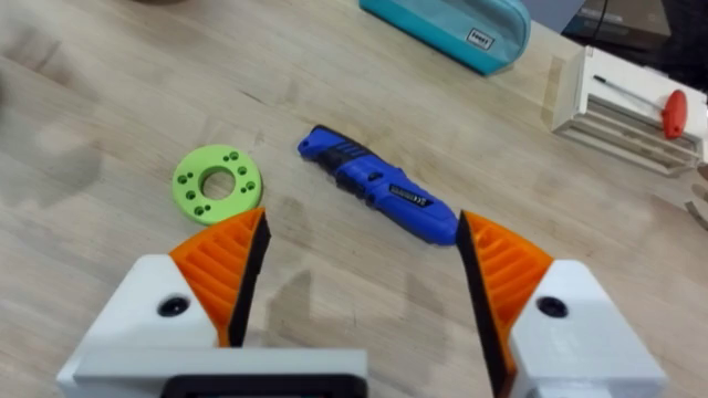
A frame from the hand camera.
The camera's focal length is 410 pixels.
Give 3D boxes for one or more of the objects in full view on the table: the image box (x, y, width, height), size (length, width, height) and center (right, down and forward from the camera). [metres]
- green plastic ring: [171, 145, 91, 79]; [0.088, 0.081, 0.020]; [-0.147, -0.016, 0.438] m
- blue utility knife: [298, 126, 160, 119]; [0.194, 0.047, 0.042]; [0.028, -0.011, 0.454] m

